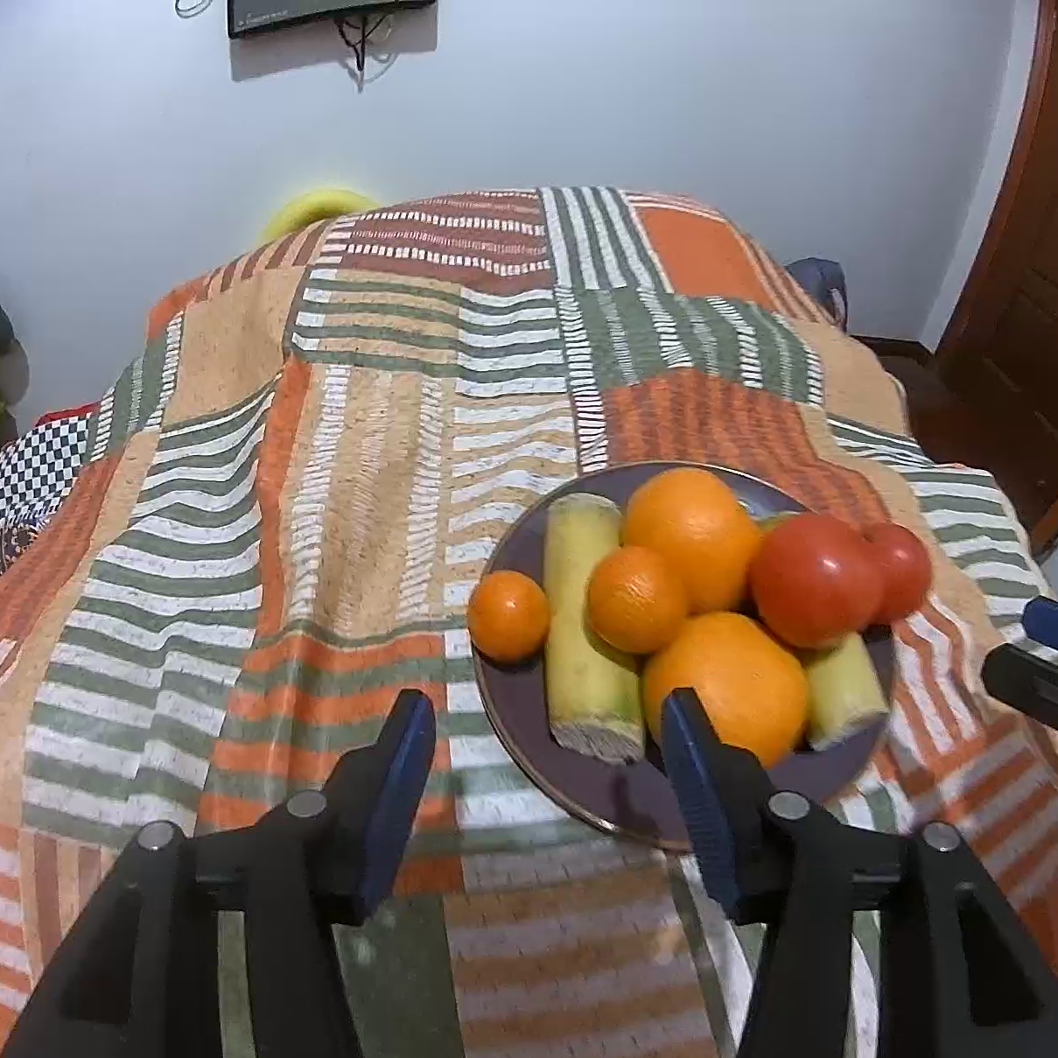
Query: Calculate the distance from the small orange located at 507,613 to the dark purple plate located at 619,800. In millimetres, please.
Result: I'd say 81 millimetres.
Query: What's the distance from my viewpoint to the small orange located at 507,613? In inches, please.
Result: Approximately 7.8 inches.
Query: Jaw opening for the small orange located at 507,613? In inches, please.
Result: About 1.2 inches, judging by the image.
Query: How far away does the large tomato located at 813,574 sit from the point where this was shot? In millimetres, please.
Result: It's roughly 165 millimetres from the lens.
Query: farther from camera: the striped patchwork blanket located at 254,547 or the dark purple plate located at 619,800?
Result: I think the striped patchwork blanket.
